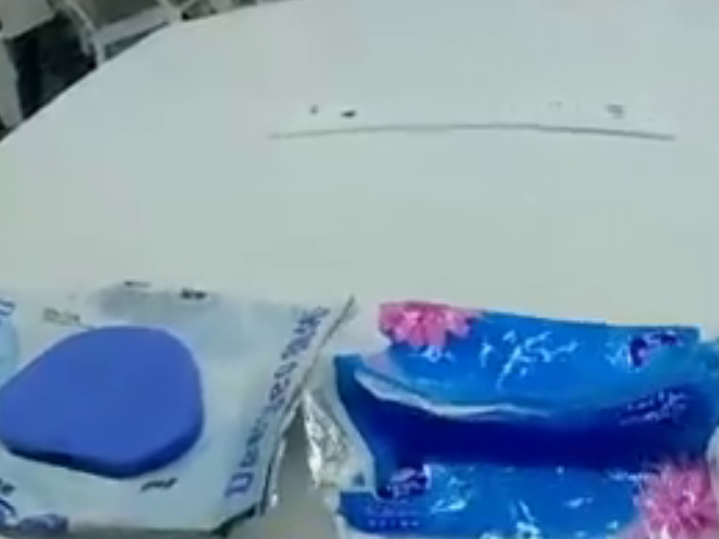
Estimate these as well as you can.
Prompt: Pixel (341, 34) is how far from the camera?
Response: 65.8 cm

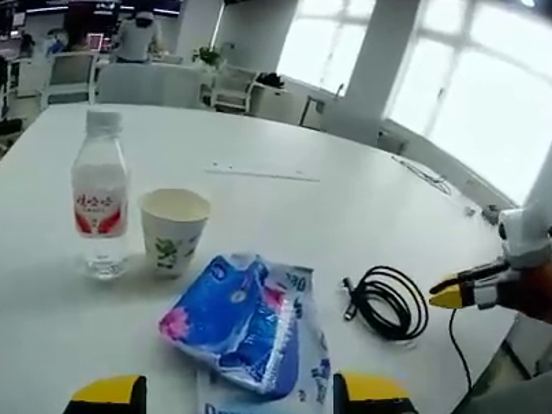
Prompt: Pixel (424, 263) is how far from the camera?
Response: 54.4 cm

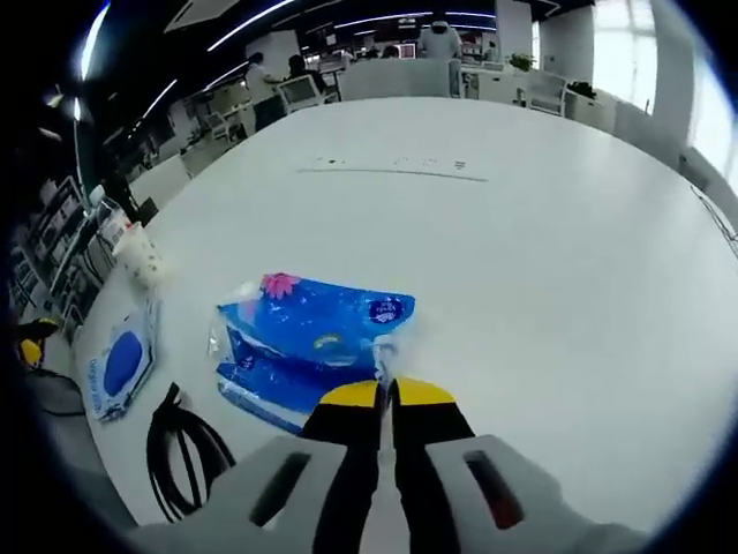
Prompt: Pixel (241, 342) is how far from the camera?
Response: 14.9 cm

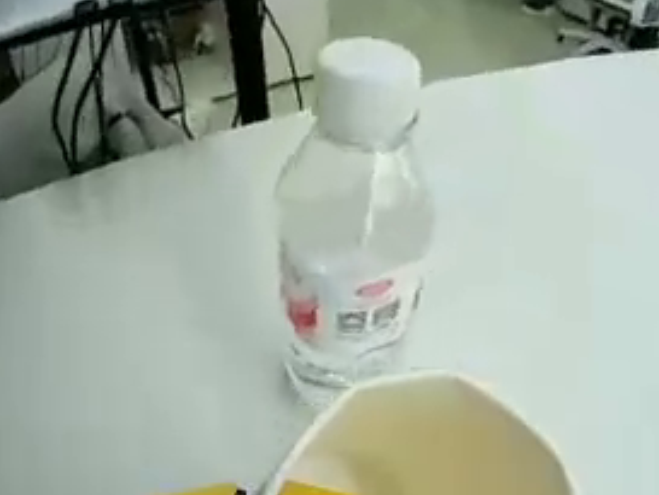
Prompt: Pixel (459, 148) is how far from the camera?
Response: 42.1 cm

